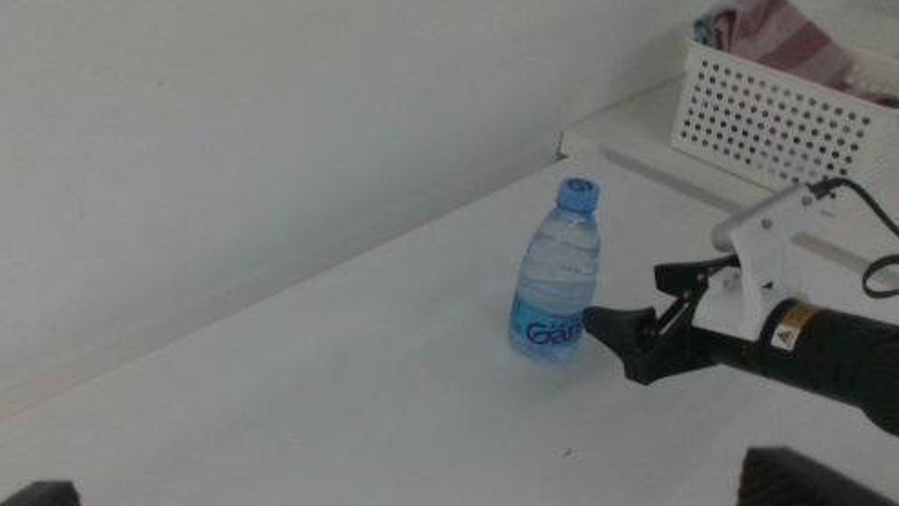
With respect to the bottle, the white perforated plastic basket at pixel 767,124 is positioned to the right in the frame.
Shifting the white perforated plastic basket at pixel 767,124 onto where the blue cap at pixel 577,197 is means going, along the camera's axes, 10.8 inches left, 4.9 inches down and 11.0 inches back.
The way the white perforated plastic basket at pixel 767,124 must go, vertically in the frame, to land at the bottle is down.
